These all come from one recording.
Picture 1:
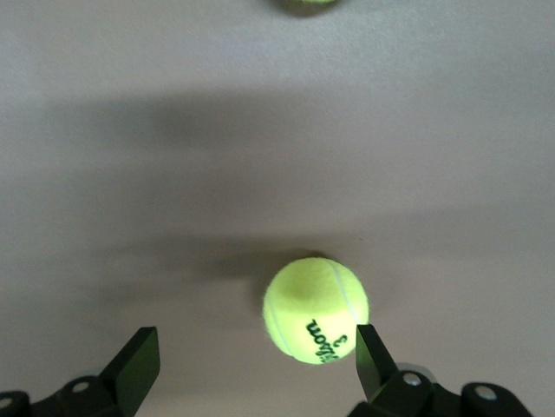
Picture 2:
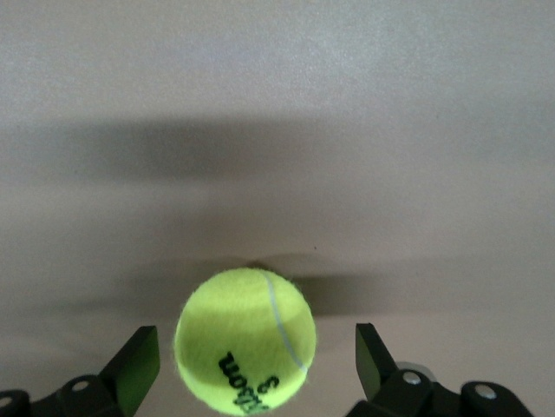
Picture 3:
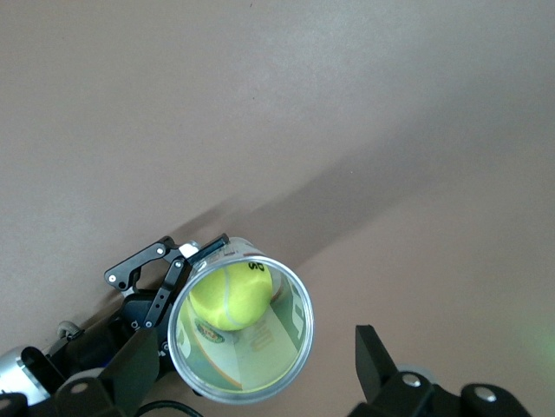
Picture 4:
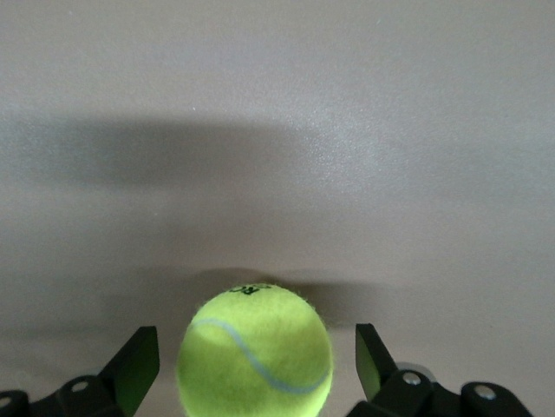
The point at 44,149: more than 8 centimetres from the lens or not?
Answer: yes
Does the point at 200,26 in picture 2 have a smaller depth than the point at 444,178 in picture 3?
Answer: yes
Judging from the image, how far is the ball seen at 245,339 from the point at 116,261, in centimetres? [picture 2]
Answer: 9.2 centimetres
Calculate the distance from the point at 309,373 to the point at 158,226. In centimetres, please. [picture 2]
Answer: 12.8 centimetres
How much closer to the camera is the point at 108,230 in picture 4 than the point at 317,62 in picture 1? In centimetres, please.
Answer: 3.1 centimetres
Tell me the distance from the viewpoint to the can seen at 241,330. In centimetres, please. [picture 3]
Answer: 26.4 centimetres
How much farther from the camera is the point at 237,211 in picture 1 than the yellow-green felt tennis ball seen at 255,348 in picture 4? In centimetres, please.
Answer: 10.6 centimetres
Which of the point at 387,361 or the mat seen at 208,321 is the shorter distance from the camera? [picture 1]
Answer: the point at 387,361
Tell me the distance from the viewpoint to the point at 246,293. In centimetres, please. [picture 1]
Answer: 25.4 centimetres
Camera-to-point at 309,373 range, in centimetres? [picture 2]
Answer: 20.9 centimetres
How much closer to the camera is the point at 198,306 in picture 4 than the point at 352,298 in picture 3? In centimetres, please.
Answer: 23.0 centimetres
